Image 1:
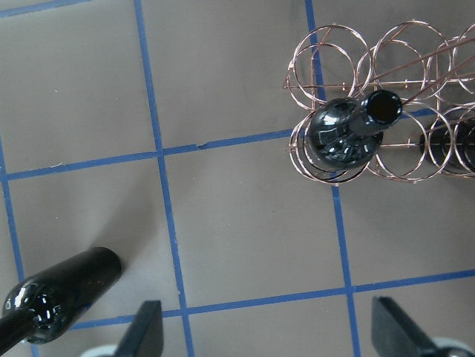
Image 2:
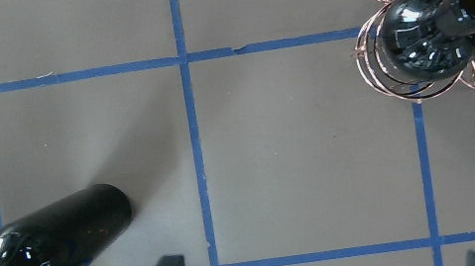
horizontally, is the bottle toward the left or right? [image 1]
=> left
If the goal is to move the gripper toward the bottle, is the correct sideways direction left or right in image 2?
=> left
